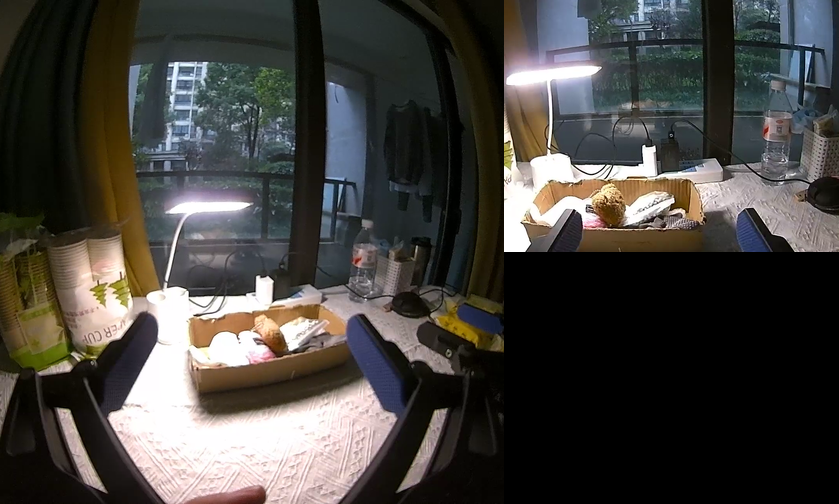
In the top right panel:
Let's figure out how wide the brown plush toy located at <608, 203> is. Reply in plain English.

Something like 57 millimeters.

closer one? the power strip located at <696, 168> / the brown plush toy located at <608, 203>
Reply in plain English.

The brown plush toy, it seems.

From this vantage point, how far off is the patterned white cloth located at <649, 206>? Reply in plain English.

Looks like 356 millimeters.

